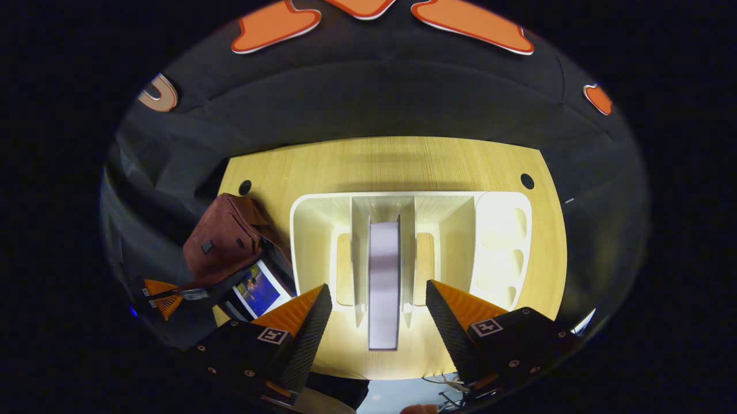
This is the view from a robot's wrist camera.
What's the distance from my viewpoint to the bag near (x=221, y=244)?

31.8 cm

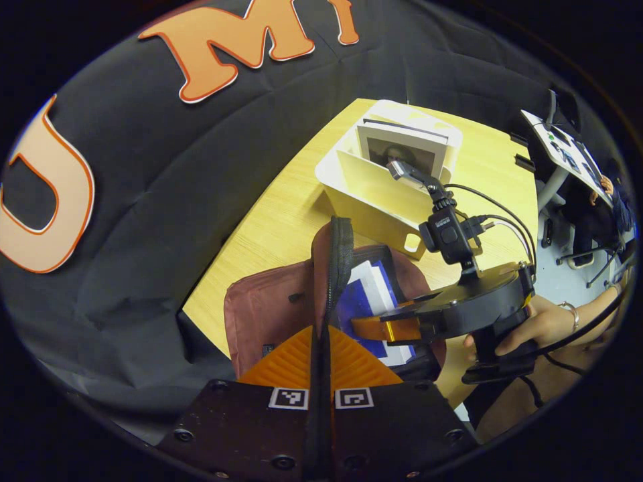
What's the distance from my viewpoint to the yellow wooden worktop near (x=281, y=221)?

57.8 cm

